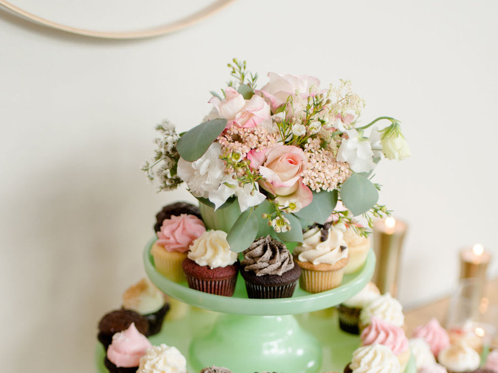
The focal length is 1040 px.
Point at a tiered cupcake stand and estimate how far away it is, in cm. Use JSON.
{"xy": [249, 350], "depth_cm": 93.5}
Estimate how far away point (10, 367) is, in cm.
102.8
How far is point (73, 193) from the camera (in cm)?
99.5
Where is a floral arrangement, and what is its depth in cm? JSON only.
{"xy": [280, 155], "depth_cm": 81.4}
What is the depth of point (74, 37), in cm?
93.2
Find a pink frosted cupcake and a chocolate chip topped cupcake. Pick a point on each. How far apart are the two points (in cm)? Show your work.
Pink frosted cupcake: pixel (126, 357), depth ≈ 92.2 cm
Chocolate chip topped cupcake: pixel (269, 269), depth ≈ 86.4 cm
Gap across the image ≈ 14.5 cm
Depth gap = 92.2 - 86.4 = 5.8 cm
Total distance = √(gap across the image² + depth gap²) = √(14.5² + 5.8²) = 15.6 cm
